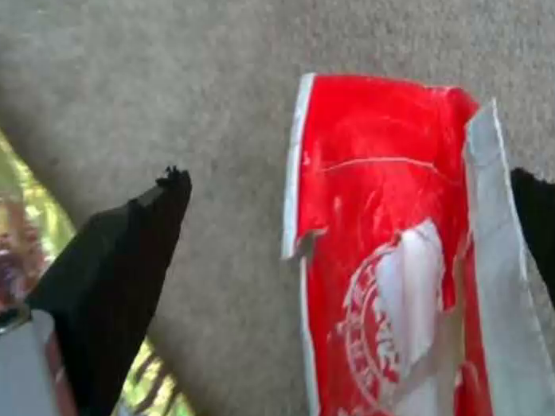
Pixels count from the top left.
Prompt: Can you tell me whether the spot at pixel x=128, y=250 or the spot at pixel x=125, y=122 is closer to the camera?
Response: the spot at pixel x=128, y=250

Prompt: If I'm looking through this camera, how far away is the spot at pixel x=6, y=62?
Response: 7.8in

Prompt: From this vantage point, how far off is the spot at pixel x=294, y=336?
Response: 6.2in

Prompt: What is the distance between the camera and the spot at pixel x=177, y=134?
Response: 7.1in

